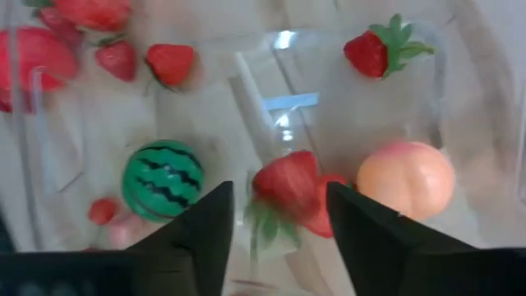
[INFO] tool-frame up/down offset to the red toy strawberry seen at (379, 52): Up 53 millimeters.
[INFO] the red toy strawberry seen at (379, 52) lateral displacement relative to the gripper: Right 61 millimeters.
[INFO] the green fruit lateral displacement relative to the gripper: Left 78 millimeters.
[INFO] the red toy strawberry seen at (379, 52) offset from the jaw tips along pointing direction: 78 millimeters.
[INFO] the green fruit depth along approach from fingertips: 67 millimeters.
